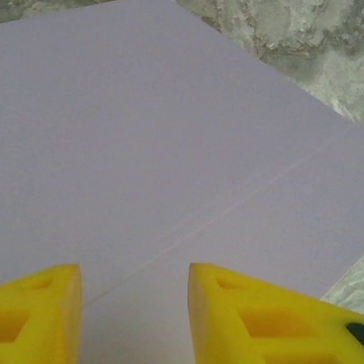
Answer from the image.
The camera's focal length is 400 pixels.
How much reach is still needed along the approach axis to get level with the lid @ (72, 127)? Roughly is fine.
roughly 8 cm
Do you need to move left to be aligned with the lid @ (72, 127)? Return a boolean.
true
